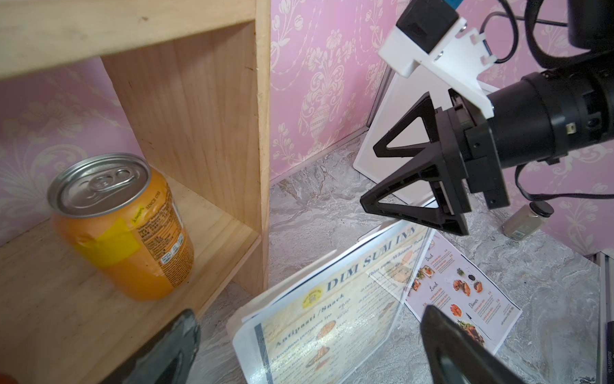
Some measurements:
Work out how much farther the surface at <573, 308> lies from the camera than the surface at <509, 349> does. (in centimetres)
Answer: 6.6 cm
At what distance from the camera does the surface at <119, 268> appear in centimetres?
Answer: 16.1 cm
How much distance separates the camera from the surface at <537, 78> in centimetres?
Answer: 15.6 cm
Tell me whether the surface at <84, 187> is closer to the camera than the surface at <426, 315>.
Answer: no
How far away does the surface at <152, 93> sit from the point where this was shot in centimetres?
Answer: 22.0 cm
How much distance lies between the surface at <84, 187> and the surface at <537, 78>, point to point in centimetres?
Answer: 30.9 cm
